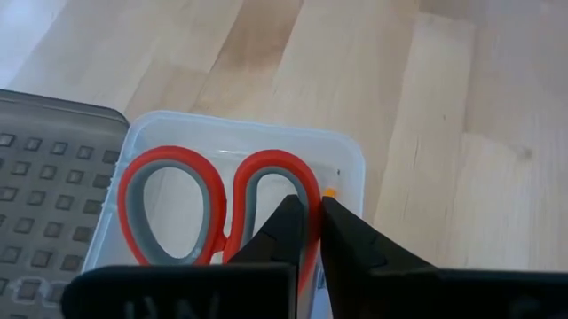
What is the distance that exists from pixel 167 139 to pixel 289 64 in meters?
0.107

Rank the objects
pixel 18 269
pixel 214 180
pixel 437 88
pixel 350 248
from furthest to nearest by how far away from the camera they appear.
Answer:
1. pixel 437 88
2. pixel 18 269
3. pixel 214 180
4. pixel 350 248

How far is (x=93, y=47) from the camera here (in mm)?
228

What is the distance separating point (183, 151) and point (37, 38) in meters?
0.225

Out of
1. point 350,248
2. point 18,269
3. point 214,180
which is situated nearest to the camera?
point 350,248

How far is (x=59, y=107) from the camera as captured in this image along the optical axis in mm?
206

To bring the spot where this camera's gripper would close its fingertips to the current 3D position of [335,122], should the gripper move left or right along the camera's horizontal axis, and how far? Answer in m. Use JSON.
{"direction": "right", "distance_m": 0.025}

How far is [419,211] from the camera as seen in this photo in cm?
18.4

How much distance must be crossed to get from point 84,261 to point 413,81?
0.253 m

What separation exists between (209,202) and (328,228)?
0.051m

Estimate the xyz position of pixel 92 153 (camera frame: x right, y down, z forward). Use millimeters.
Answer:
(-132, -6, 195)

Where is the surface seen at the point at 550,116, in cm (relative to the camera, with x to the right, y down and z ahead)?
(19.2, -3.3, 20.6)

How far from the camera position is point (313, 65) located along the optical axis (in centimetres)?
22.1

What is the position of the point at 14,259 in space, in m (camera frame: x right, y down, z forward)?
(-0.165, 0.059, 0.172)

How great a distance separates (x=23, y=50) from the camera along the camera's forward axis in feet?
0.741

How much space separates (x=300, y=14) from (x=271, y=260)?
0.753ft

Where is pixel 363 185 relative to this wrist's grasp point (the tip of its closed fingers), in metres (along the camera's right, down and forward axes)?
(0.041, -0.004, 0.080)

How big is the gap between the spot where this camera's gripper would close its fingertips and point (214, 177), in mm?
40

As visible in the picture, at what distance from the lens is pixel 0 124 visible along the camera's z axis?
199 millimetres

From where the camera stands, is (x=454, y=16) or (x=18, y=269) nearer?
(x=18, y=269)

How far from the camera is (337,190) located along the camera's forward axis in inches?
7.48

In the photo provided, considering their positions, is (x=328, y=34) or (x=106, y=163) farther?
(x=328, y=34)

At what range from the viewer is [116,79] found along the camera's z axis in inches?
8.59

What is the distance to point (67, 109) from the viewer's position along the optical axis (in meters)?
0.206

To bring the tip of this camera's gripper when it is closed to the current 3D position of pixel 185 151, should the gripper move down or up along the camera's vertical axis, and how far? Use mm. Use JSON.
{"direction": "up", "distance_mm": 23}

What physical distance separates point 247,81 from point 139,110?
0.082 meters

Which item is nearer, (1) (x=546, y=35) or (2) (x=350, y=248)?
(2) (x=350, y=248)
